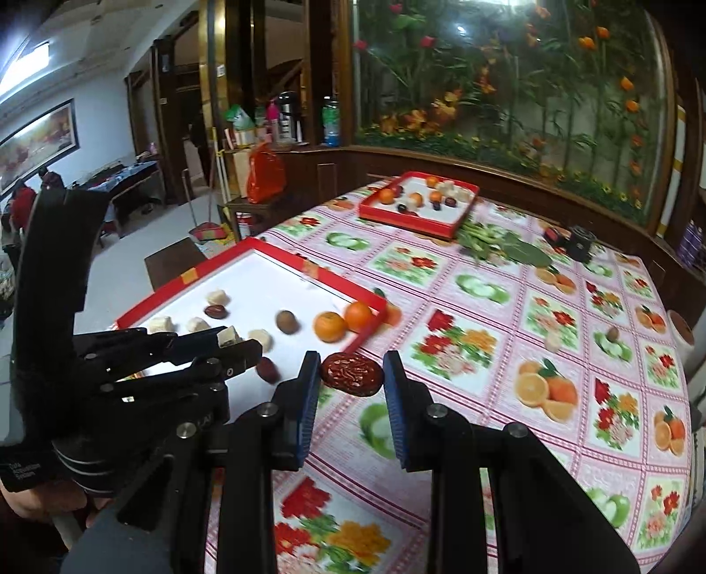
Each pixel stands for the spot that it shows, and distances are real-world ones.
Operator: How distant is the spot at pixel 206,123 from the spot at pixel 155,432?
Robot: Best guess: 236.5 centimetres.
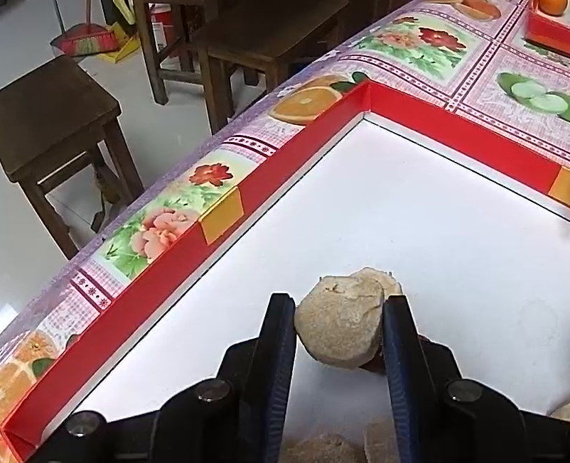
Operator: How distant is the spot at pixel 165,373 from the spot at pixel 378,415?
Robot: Best guess: 8.1 centimetres.
